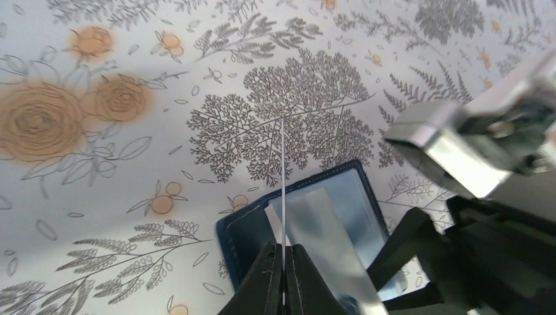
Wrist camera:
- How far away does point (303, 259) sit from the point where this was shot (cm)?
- About 7.8 centimetres.
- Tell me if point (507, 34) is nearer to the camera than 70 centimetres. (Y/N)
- Y.
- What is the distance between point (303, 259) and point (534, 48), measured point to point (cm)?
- About 46.5 centimetres.
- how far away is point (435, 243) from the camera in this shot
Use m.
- About 0.163 metres.
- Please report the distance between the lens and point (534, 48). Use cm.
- About 36.5 centimetres.
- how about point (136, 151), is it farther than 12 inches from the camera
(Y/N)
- N.
